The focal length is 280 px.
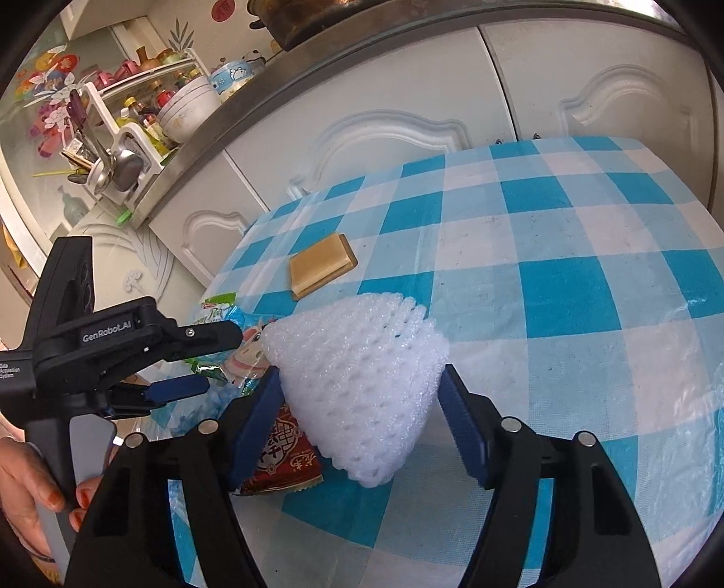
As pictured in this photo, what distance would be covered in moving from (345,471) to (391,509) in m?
0.031

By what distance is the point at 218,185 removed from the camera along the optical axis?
430 mm

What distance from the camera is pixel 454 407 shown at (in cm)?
9.1

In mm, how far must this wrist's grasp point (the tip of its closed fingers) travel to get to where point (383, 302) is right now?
36

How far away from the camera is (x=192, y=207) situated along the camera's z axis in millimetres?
485

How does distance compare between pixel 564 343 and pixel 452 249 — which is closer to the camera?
pixel 564 343

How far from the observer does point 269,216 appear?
43.1 centimetres

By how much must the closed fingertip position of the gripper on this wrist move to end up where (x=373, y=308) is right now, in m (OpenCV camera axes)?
(0.003, -0.032, 0.003)

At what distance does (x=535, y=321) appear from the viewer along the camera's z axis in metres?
0.126

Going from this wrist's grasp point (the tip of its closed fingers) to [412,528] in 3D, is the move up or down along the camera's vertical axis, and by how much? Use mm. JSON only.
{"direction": "down", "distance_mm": 61}

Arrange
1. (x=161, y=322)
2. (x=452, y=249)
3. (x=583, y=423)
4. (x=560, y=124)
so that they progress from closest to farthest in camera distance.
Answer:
(x=583, y=423), (x=161, y=322), (x=452, y=249), (x=560, y=124)

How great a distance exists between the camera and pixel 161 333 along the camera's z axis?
0.104 m

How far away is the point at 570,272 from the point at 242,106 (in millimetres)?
408

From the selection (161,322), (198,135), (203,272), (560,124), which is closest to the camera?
(161,322)

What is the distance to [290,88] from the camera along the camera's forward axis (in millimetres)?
270

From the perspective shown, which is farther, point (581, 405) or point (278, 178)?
point (278, 178)

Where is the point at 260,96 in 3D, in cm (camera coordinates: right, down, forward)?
(-13.3, -26.2, 27.1)

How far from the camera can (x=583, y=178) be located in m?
0.174

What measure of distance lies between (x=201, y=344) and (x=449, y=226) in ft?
0.632

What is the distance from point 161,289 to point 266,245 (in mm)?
565

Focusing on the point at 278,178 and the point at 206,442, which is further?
the point at 278,178

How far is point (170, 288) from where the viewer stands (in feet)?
2.279

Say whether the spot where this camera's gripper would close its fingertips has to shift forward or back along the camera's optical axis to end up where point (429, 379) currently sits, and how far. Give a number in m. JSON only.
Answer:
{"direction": "back", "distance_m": 0.020}

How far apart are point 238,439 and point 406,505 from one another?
7.9 centimetres

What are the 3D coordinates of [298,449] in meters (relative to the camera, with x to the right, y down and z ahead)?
(-0.032, 0.075, 0.122)

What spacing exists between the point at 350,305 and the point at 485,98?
29.9 centimetres

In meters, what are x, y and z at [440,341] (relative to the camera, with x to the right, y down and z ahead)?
(0.035, 0.019, 0.124)
